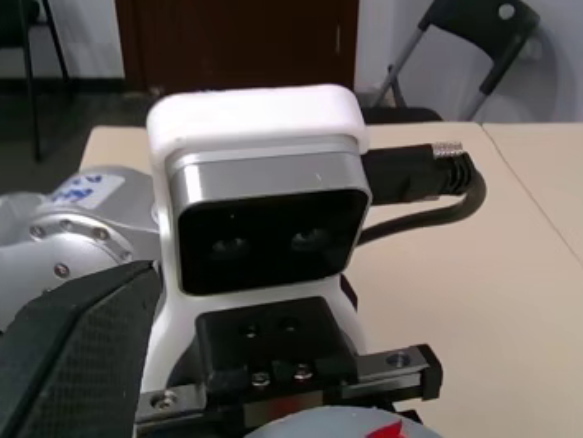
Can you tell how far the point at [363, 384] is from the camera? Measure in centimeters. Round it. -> Roughly 15 centimeters from the viewpoint.
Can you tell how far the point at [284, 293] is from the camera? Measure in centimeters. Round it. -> Roughly 16 centimeters from the viewpoint.
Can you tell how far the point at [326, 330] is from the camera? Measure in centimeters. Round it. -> Roughly 16 centimeters from the viewpoint.
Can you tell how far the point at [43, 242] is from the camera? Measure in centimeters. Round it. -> Roughly 23 centimeters from the viewpoint.
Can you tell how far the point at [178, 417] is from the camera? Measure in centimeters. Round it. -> Roughly 14 centimeters from the viewpoint.
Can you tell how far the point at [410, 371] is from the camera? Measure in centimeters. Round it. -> Roughly 16 centimeters from the viewpoint.
